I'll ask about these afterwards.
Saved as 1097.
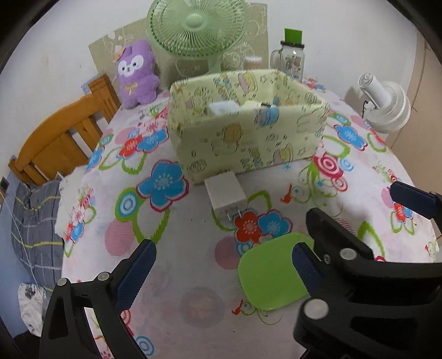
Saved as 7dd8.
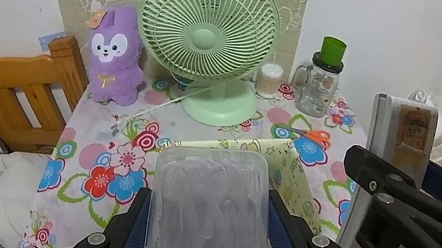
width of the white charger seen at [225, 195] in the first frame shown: 3.9 cm
